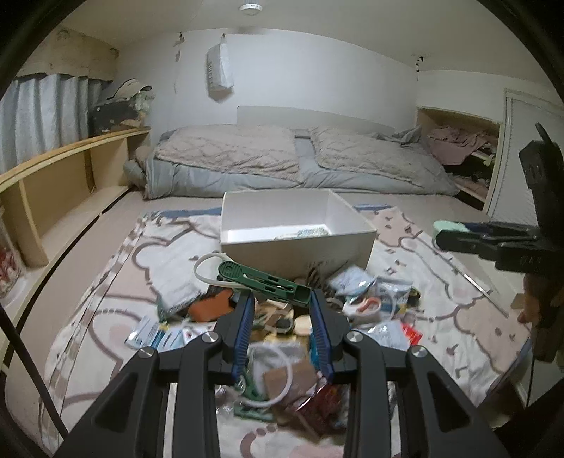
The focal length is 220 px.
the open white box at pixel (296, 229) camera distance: 64.0 centimetres
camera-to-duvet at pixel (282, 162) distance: 95.5 centimetres
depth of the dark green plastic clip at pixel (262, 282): 11.9 centimetres
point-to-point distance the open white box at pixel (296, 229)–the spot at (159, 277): 40.0 centimetres
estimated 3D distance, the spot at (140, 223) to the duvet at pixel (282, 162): 66.4 centimetres
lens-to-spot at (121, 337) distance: 25.7 centimetres
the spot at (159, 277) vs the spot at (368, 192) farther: the spot at (368, 192)
